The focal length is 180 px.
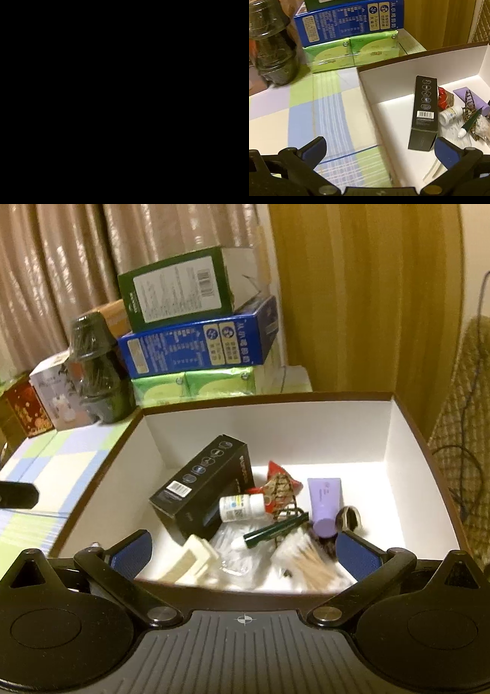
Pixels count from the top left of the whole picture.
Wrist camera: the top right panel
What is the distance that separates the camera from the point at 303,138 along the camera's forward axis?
375 mm

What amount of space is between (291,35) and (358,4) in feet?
0.699

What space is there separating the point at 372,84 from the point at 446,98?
0.164 metres

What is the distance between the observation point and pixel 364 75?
348 millimetres

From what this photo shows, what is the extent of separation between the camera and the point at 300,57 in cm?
57.8

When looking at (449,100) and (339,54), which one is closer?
(449,100)

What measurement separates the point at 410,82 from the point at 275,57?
1.156 feet

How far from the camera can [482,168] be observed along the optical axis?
0.075 meters

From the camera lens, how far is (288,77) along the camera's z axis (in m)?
0.485

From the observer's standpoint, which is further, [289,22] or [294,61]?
[294,61]

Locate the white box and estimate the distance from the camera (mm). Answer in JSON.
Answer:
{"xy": [487, 58], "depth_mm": 390}

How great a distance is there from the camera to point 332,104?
43.6cm

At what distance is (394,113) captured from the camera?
1.299 ft

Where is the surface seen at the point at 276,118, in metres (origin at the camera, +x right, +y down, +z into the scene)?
(-0.242, 0.054, 0.421)

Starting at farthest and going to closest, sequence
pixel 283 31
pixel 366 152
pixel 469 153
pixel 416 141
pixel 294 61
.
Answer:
pixel 294 61
pixel 283 31
pixel 366 152
pixel 416 141
pixel 469 153

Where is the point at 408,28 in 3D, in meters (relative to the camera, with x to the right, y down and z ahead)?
(0.164, -0.300, 0.716)

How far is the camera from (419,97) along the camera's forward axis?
1.035 ft

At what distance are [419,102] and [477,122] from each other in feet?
0.433
